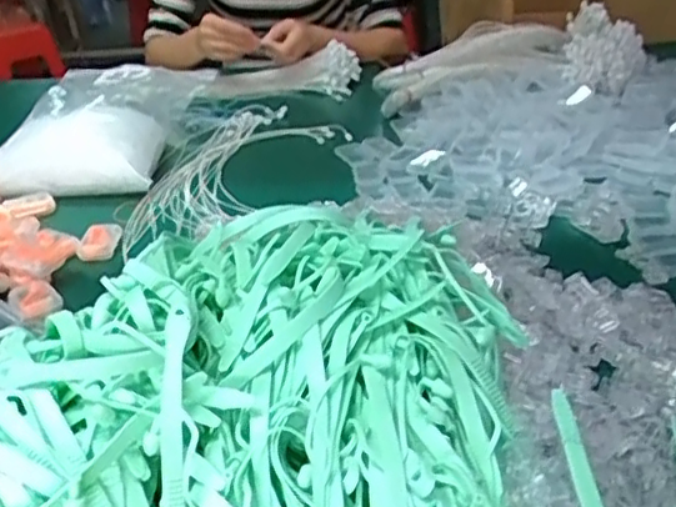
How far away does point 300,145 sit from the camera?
106.6 cm

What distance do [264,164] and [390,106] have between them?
209 millimetres

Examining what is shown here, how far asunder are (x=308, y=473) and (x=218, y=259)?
8.27 inches

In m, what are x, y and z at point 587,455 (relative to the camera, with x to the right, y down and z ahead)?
(0.156, 0.126, 0.451)

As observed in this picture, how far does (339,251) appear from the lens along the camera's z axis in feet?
1.85

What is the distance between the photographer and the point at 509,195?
820mm

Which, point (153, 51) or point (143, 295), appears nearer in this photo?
point (143, 295)

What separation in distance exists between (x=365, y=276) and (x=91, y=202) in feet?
1.58

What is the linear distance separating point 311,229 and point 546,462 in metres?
0.26

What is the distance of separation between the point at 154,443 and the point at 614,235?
0.51 meters

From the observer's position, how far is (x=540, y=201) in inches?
31.75

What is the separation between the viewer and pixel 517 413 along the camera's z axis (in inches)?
18.64

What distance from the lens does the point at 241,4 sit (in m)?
1.57

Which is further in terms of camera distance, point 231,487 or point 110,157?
point 110,157

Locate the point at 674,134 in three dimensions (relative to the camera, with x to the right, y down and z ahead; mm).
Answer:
(411, -146, 878)

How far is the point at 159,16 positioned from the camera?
1.43 meters

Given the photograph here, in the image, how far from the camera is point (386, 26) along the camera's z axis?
4.940 ft

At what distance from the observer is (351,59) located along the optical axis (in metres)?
1.28

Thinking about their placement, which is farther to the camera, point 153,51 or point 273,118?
point 153,51

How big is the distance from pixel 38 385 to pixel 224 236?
0.680 feet

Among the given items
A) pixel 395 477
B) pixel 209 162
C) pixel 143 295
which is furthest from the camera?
pixel 209 162

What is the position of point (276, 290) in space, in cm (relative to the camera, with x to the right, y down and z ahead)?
(-4.3, 2.6, 52.3)

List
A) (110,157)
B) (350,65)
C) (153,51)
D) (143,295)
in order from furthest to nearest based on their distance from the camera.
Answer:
(153,51) → (350,65) → (110,157) → (143,295)
